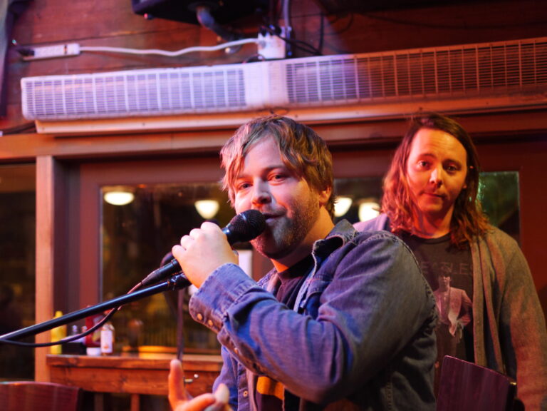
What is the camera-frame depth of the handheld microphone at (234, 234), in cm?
128.0
